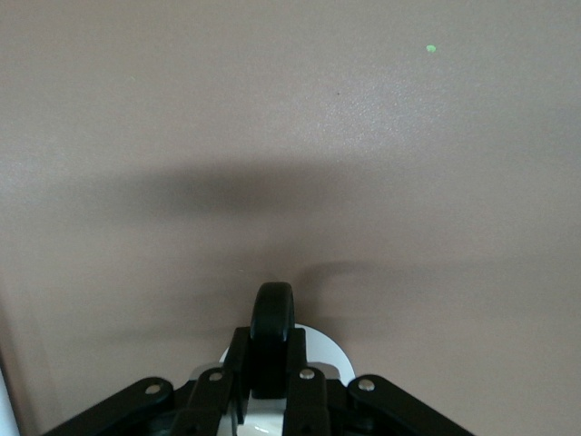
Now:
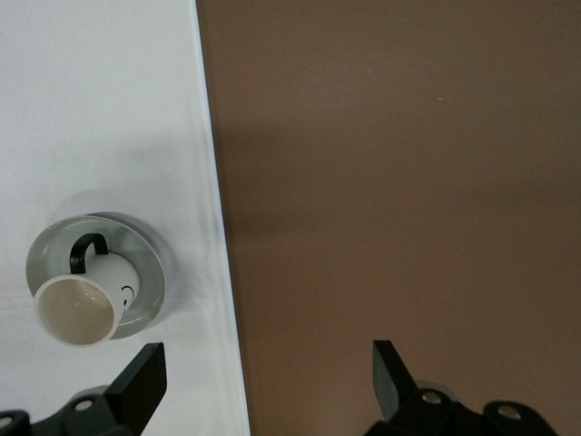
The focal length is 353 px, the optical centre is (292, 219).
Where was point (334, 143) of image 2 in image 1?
[188, 170]
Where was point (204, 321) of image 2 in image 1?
out of view
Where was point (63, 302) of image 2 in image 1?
out of view
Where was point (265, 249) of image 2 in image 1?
[79, 392]
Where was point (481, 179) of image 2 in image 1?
[537, 232]
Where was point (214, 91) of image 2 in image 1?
out of view
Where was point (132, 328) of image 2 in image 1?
out of view
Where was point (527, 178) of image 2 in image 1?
out of view
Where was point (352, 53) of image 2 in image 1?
out of view
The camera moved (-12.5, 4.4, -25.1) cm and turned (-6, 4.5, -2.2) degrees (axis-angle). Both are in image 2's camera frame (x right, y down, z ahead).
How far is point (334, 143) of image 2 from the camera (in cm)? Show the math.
Match in image 1: (188, 170)
Lens distortion: small
Without the rotation = (188, 170) rotated by (6, -4.5, 2.2) degrees = (157, 125)
Parallax in x = 157 - 334 = -177 px
Pixels from centre = 157 - 292 = -135 px
Depth = (focal length * move right - pixels from centre * move ahead) / parallax = (353 * (-12.5) - (-135) * (-25.1)) / (-177) = (-4412.5 - 3388.5) / (-177) = -7801 / (-177) = 44.1 cm
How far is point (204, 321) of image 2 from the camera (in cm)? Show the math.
Match in image 1: out of view, so can't triangulate
Depth by eye: about 50.9 cm
